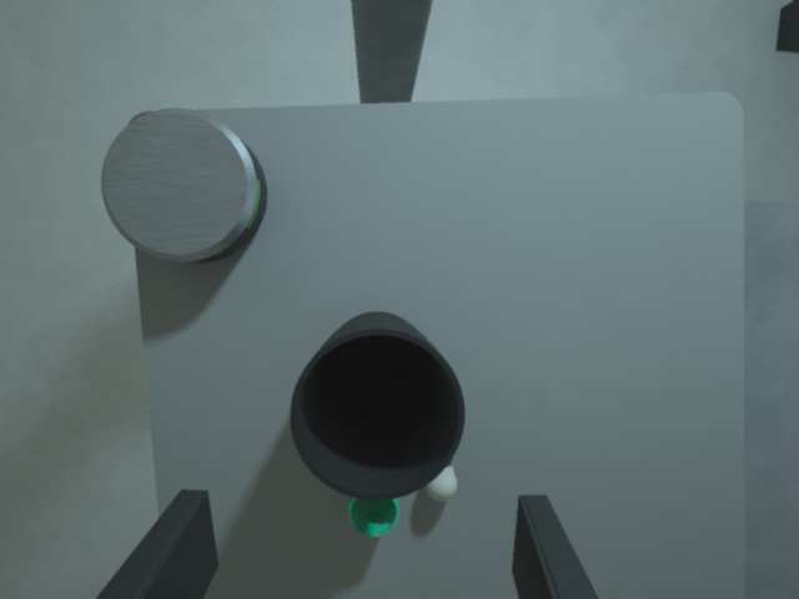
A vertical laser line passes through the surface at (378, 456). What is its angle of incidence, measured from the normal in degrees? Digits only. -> 89
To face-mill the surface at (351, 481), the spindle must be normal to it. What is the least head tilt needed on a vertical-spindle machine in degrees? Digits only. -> 90
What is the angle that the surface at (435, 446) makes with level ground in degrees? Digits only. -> 89
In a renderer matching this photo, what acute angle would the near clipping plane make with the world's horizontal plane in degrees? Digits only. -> 5
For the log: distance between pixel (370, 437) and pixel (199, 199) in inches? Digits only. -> 6.3
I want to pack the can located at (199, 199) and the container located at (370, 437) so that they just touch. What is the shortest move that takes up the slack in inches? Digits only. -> 3.0
